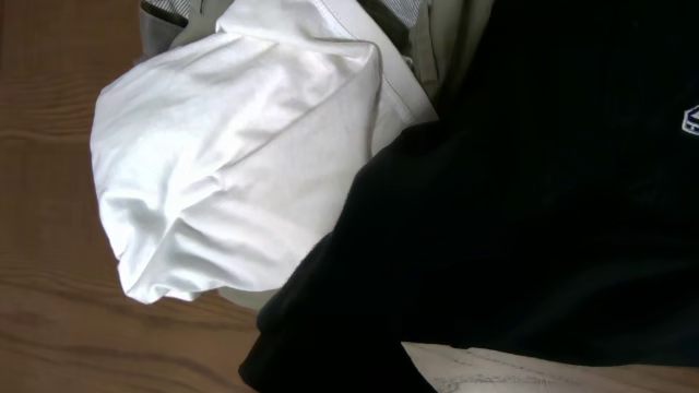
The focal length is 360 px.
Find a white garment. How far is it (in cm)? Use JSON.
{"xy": [244, 123], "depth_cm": 23.4}
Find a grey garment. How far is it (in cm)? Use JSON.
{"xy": [198, 32], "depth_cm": 25.5}
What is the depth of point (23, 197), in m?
0.46
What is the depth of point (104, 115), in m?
0.26
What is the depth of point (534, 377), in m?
0.27
